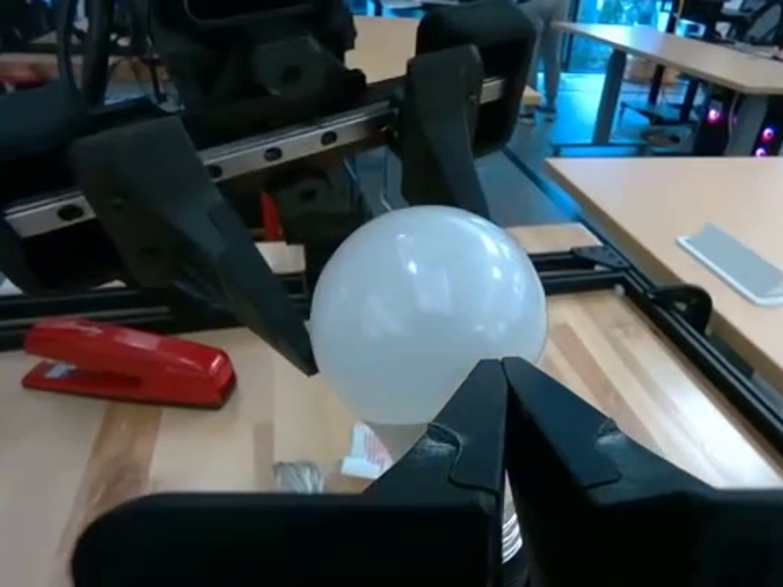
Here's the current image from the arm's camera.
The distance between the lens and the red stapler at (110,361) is 17.6 in.
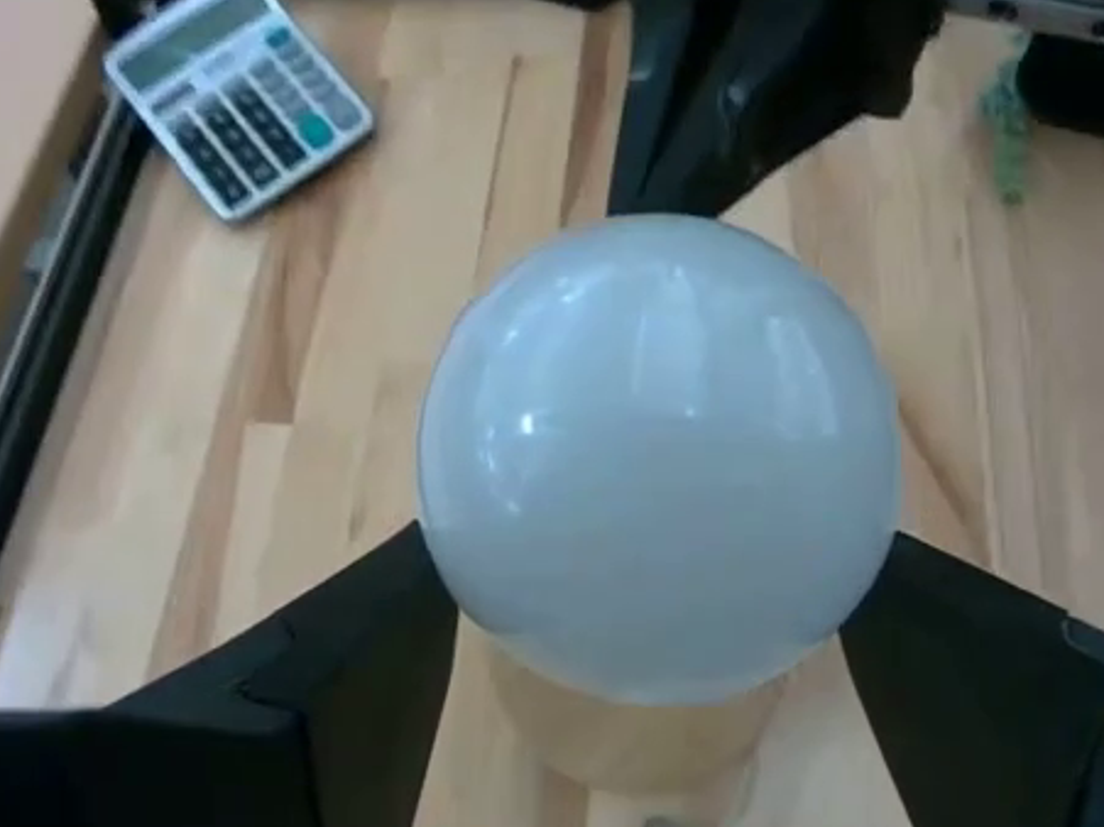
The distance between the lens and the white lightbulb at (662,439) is 3.2 in.
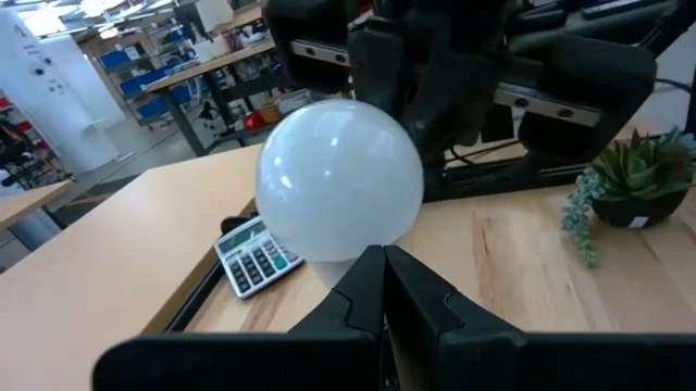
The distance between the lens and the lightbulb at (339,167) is 4.6 in.
